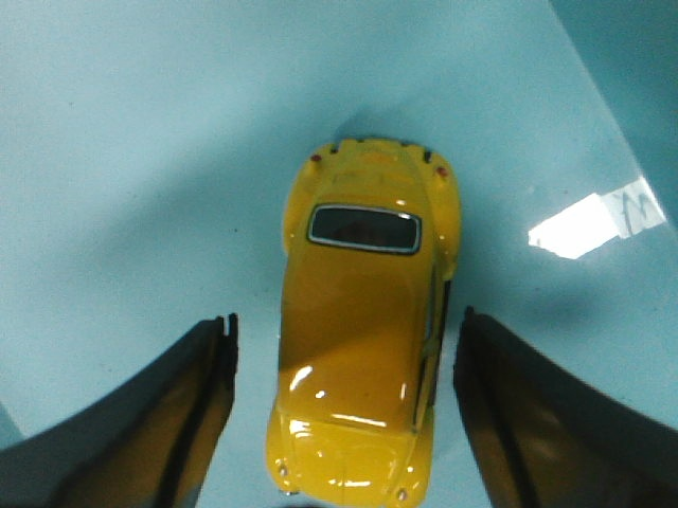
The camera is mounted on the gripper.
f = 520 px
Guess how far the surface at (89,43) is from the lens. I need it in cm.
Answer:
About 15.9 cm.
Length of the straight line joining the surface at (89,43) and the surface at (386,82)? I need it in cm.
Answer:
Roughly 9.1 cm in a straight line.
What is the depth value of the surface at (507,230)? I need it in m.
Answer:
Approximately 0.146 m.
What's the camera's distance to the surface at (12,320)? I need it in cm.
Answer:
Its depth is about 18.1 cm.
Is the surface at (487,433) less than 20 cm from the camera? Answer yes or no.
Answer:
Yes
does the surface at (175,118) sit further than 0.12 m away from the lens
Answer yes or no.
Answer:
Yes
